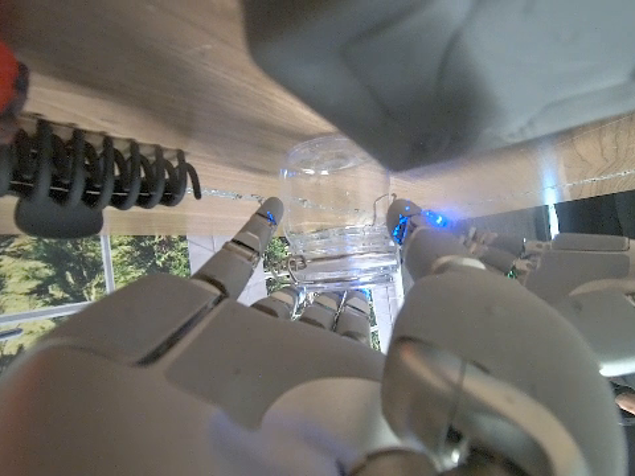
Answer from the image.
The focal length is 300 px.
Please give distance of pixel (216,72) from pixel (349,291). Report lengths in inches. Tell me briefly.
Somewhere around 3.9 inches.
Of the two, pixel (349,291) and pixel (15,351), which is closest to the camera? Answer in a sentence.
Pixel (349,291) is closer.
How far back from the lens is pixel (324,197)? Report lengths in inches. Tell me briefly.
5.6 inches.
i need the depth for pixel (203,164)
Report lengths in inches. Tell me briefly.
Looks like 7.9 inches.
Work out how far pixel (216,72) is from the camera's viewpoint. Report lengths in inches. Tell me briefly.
4.5 inches from the camera.
